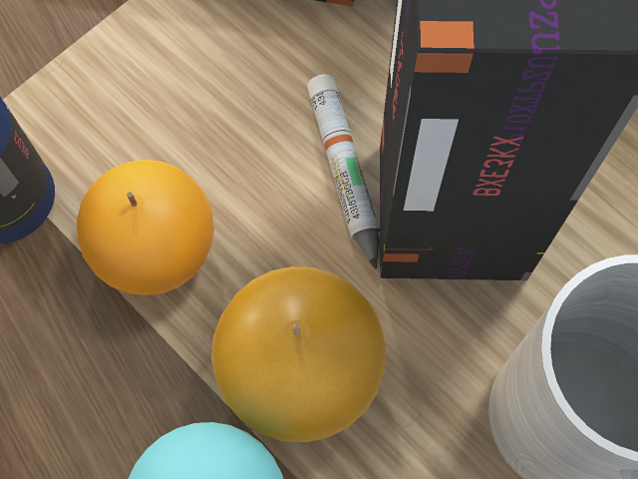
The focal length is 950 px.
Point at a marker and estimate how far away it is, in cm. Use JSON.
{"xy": [345, 165], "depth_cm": 46.0}
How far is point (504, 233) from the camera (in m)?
0.395
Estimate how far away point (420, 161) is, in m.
0.331
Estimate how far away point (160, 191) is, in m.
0.412
